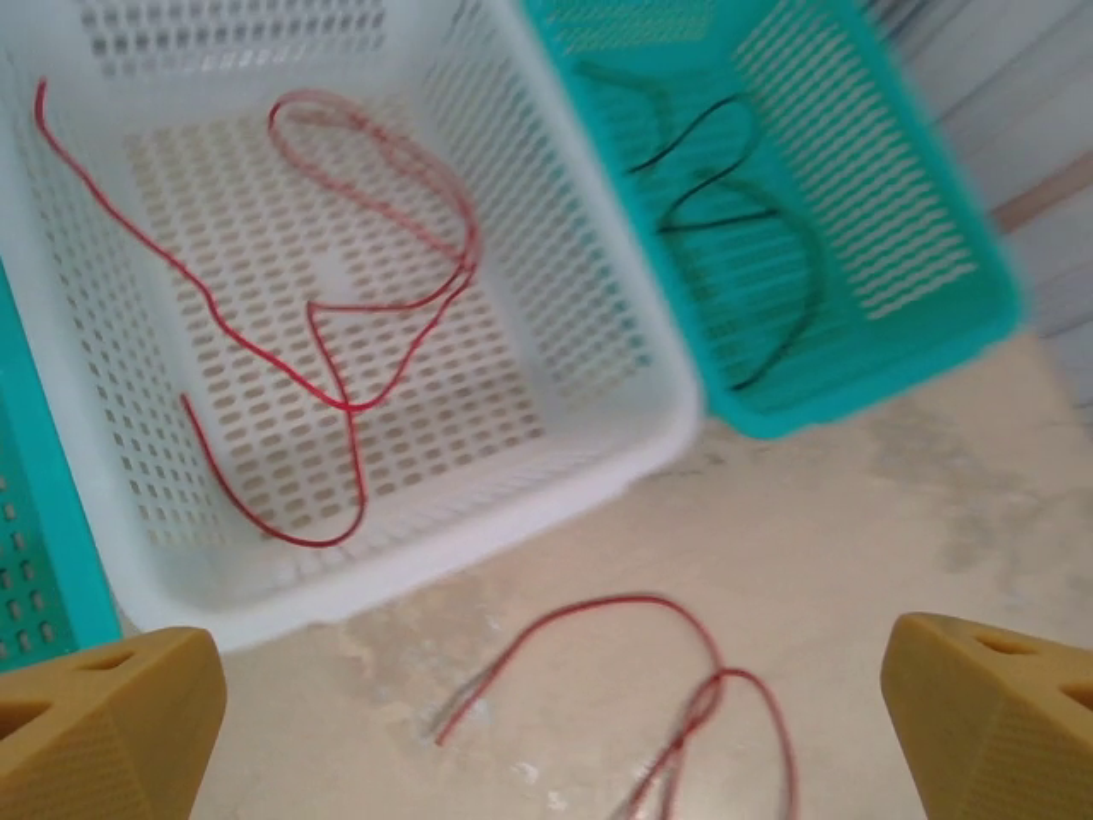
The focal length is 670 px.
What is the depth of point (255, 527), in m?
0.345
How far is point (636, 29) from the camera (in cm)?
51.2
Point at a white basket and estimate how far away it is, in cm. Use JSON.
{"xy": [552, 392], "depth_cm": 41.2}
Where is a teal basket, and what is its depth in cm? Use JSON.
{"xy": [832, 269], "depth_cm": 52.2}
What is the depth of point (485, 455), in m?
0.396
